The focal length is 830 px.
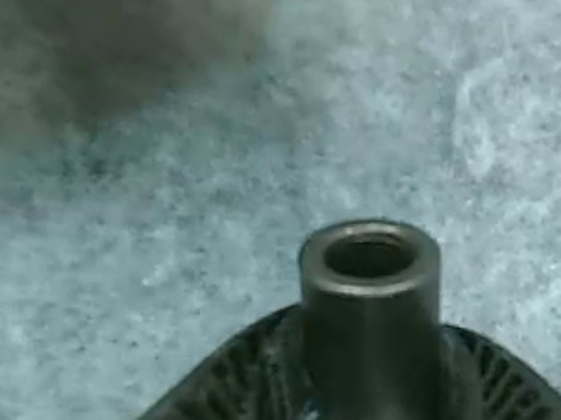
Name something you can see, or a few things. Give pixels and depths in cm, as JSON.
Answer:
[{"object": "black sleeve", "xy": [371, 289], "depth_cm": 10.5}]

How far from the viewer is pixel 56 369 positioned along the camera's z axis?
18.4 centimetres

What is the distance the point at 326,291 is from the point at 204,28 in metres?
0.083

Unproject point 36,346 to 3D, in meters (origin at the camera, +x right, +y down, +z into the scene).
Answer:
(-0.049, 0.028, 0.185)

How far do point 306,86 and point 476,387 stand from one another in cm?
7.7

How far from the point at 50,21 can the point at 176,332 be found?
69mm

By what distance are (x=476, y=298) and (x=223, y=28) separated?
74mm

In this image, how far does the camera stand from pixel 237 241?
17.1cm

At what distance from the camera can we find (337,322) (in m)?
0.109

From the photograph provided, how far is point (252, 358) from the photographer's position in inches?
4.57

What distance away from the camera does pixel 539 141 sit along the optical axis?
0.153 metres

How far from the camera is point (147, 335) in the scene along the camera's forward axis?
177mm

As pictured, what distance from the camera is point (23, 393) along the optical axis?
7.32 inches

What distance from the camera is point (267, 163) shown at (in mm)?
169

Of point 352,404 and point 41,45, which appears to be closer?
point 352,404

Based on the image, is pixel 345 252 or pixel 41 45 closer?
pixel 345 252

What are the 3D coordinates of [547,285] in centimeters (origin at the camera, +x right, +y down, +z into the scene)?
(5.0, 1.5, 15.3)

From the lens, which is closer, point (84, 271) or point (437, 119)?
point (437, 119)
